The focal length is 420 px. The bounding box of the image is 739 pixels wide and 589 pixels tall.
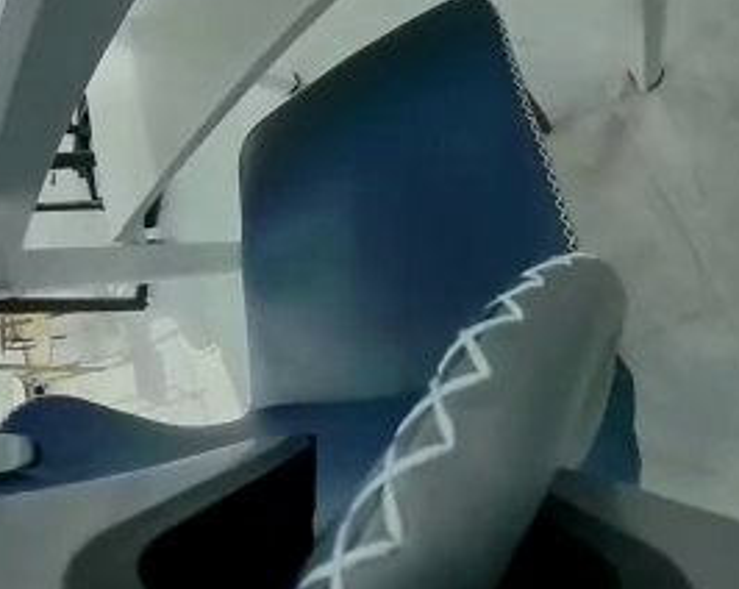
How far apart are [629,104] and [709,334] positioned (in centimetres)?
42.3

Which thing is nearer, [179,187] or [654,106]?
[654,106]

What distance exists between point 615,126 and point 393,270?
1.898ft

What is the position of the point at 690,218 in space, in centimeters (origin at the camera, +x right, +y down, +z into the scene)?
(53.4, -11.8, 58.3)

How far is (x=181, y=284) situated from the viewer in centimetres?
149.5

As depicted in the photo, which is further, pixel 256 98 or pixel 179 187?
pixel 179 187

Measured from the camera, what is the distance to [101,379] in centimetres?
217.3

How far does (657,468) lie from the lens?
669 mm

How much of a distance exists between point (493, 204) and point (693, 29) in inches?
25.58

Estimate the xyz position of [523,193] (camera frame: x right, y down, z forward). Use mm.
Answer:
(99, -64, 253)

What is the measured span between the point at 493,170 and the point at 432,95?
88 mm

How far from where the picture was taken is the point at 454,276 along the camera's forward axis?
0.29 m

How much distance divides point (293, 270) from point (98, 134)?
0.39 m

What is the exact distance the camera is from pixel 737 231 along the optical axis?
541 millimetres

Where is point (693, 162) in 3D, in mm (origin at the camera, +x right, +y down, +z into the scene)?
(537, -210, 564)

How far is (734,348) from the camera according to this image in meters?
0.57

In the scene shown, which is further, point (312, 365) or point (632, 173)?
point (632, 173)

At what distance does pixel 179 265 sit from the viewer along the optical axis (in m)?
0.59

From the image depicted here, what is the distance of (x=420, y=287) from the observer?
306 mm

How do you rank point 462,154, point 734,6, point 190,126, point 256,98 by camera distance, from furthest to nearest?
point 256,98 > point 734,6 > point 190,126 > point 462,154

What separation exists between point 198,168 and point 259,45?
1.18m

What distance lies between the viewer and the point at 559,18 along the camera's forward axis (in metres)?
0.64

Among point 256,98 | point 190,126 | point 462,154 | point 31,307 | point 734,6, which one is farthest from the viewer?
point 31,307
